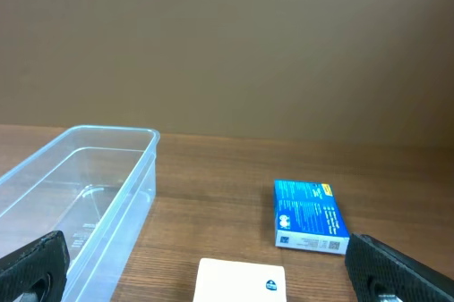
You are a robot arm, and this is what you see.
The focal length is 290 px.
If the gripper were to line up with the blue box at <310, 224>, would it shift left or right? right
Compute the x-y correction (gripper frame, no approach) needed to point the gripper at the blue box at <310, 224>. 0.112 meters to the right and 0.164 meters down.
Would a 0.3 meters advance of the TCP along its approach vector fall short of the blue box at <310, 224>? Nope.
